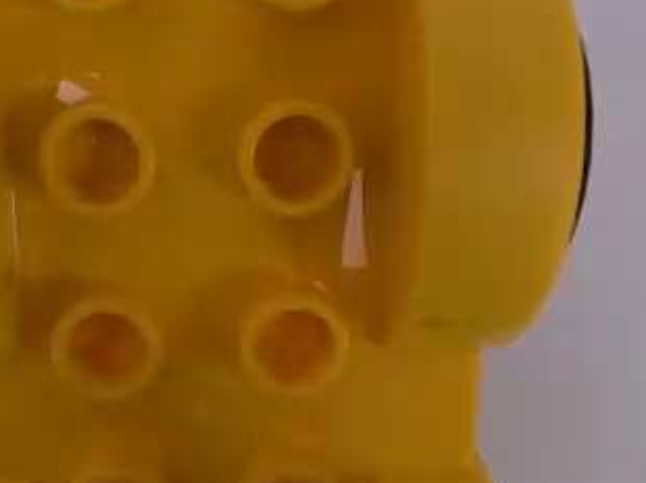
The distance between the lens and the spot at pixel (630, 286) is one hundred twenty-six millimetres.
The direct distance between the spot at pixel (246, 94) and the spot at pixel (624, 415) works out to ninety-four millimetres.
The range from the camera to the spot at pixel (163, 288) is sixty-nine millimetres.
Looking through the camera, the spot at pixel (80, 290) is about sixty-eight millimetres away.
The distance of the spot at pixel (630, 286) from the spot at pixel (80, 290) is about eighty-eight millimetres.
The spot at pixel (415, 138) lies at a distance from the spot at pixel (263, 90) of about thirteen millimetres.
